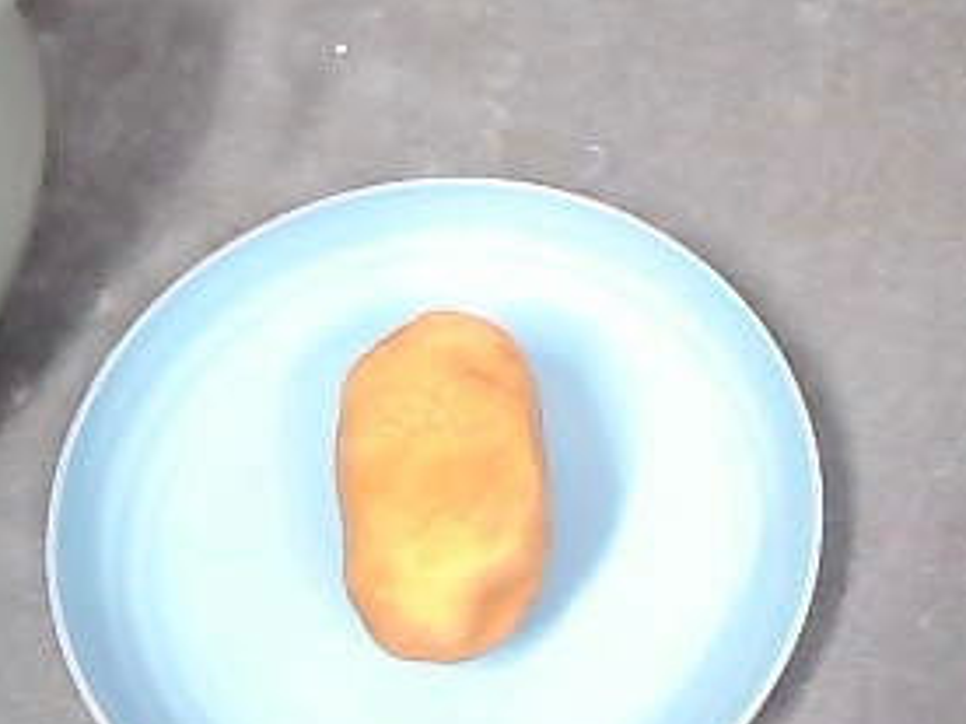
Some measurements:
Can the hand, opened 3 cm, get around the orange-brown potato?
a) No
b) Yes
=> a
